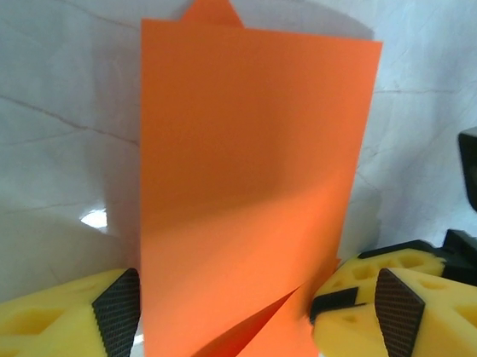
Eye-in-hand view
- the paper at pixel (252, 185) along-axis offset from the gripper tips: 2.3cm
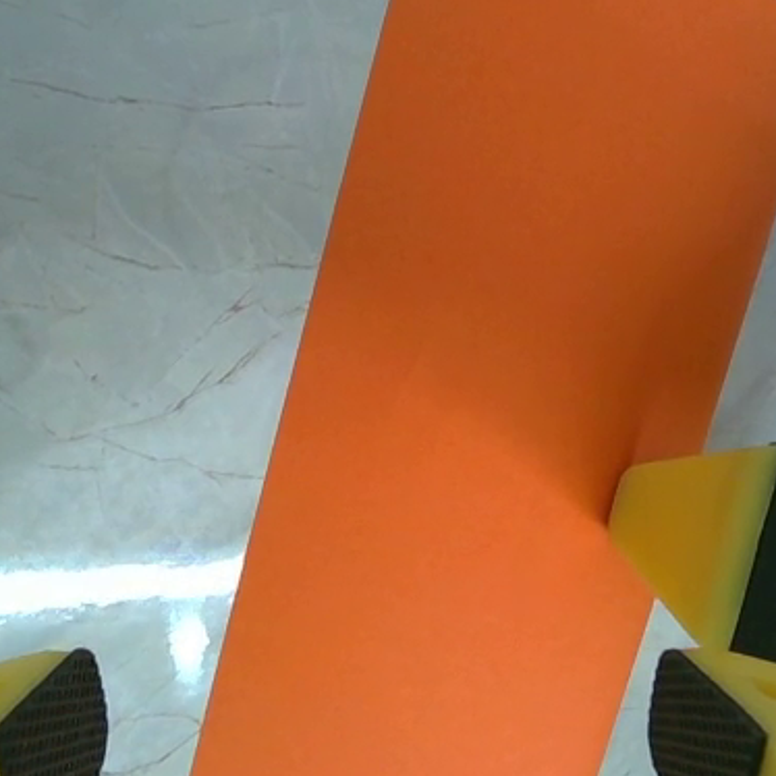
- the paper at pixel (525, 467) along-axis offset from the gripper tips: 8.7cm
